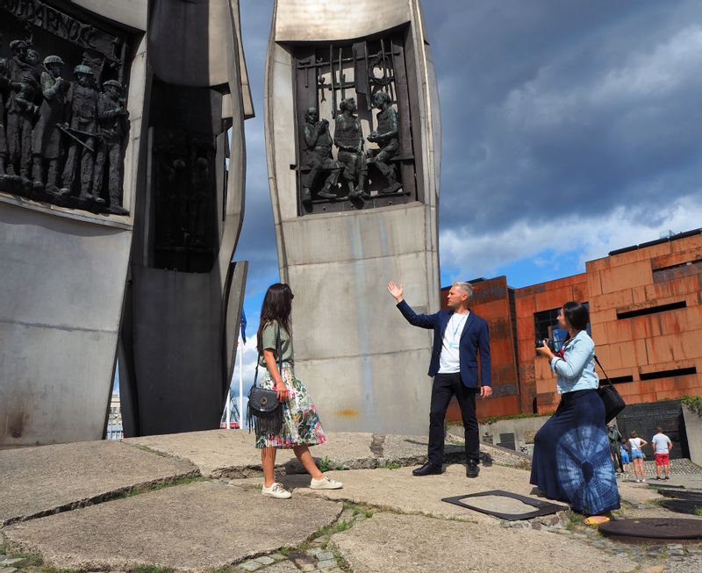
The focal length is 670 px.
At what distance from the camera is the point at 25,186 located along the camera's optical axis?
811 cm

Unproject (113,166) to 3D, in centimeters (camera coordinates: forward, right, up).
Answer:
(917, -324, 164)

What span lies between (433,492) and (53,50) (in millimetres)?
7916

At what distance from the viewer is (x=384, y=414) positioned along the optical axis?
372 inches

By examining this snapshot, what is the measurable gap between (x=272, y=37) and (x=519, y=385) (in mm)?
34827

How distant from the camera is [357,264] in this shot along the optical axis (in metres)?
9.95

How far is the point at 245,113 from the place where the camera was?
12703 mm

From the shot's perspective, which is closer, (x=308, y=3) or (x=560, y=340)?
(x=560, y=340)

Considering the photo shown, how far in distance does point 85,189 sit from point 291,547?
6.70 m

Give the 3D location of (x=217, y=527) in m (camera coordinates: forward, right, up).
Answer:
(3.77, -0.75, -1.35)

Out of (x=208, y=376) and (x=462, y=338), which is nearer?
(x=462, y=338)

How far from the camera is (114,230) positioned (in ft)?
29.2

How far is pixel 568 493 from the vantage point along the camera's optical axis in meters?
4.62

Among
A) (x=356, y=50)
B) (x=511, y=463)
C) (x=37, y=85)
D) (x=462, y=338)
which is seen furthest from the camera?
(x=356, y=50)

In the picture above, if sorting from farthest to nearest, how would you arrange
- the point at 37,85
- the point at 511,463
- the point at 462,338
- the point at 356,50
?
1. the point at 356,50
2. the point at 37,85
3. the point at 511,463
4. the point at 462,338

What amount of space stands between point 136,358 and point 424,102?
20.6ft

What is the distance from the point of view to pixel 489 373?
5465mm

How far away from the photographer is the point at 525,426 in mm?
36281

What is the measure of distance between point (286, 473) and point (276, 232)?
16.9 feet

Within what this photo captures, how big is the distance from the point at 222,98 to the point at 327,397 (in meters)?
6.45

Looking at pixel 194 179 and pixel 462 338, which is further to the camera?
pixel 194 179

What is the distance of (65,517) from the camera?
13.3 ft

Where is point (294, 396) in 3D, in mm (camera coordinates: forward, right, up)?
(4742, -400, -775)
